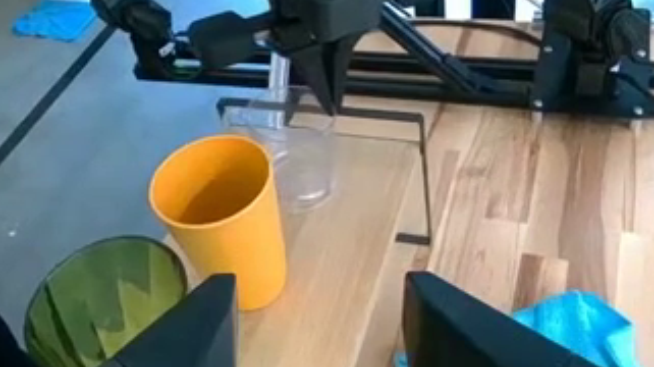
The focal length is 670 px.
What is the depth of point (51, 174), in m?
2.387
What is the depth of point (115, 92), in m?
2.666
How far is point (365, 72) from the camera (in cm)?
91.7
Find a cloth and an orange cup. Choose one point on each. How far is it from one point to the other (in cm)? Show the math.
Cloth: pixel (60, 19), depth ≈ 320.6 cm
Orange cup: pixel (223, 196), depth ≈ 48.9 cm
Gap across the image ≈ 126.8 cm
Depth gap = 320.6 - 48.9 = 271.7 cm
Distance = √(gap across the image² + depth gap²) = √(126.8² + 271.7²) = 299.8 cm
